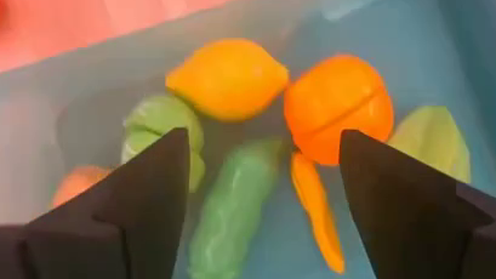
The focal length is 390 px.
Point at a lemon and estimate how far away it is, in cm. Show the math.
Pixel: (227, 77)
Edges: (197, 110), (260, 46)
Size in the image = sqrt((260 - 197)^2 + (110 - 46)^2) = 90 px
Actual size ≈ 4.6 cm
Distance = focal length * actual size / size in the image = 390 * 4.6 / 90 = 19.9 cm
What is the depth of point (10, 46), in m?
0.24
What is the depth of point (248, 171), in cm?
19.7
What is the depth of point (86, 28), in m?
0.24
